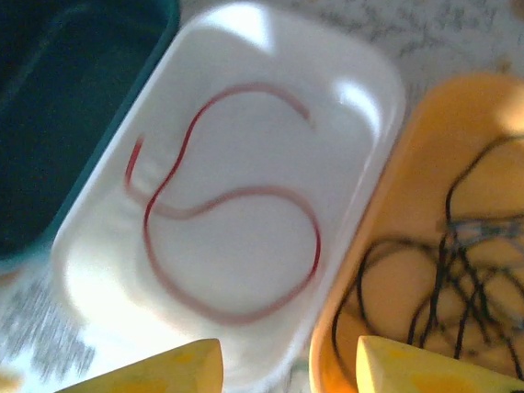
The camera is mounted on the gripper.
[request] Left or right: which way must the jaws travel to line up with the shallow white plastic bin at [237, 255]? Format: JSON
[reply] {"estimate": "left"}
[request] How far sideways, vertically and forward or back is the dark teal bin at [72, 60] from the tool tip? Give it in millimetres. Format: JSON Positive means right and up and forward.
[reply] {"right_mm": -189, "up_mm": 66, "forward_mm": 277}
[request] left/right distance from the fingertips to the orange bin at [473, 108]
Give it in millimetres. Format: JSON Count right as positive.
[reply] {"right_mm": 134}
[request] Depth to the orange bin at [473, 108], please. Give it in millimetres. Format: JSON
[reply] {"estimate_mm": 253}
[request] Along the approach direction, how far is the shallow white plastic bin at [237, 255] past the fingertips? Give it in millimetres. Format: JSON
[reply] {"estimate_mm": 167}
